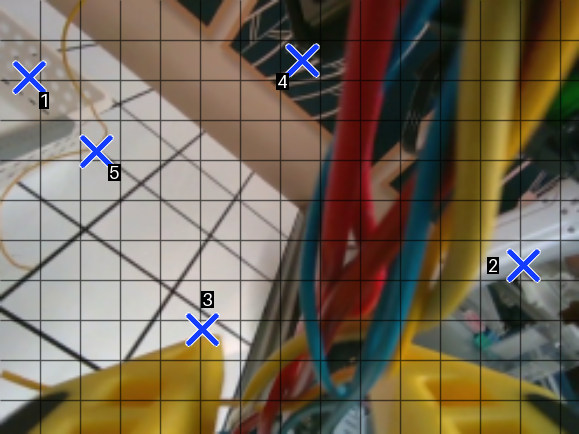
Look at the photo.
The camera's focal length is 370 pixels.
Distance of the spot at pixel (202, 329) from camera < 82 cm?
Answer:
yep
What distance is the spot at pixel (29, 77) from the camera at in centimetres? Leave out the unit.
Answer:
36.3
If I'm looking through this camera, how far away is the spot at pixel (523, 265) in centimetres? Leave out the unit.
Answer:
33.7
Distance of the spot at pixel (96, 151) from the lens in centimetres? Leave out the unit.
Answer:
41.7
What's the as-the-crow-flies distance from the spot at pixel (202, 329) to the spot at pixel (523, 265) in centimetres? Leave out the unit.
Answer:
30.6
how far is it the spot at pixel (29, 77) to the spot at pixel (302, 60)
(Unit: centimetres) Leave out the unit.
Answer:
36.4
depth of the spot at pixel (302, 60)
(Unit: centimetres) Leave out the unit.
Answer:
57.5
